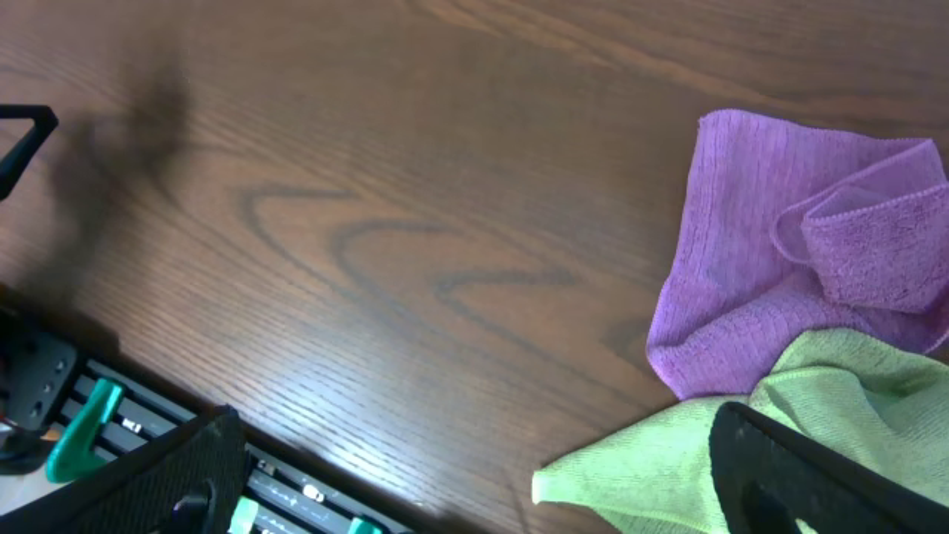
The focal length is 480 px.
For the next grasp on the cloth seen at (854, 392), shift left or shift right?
right
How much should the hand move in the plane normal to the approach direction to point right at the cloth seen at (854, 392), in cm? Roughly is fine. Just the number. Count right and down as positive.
(23, 12)
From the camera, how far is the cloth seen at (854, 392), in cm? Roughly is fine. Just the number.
29
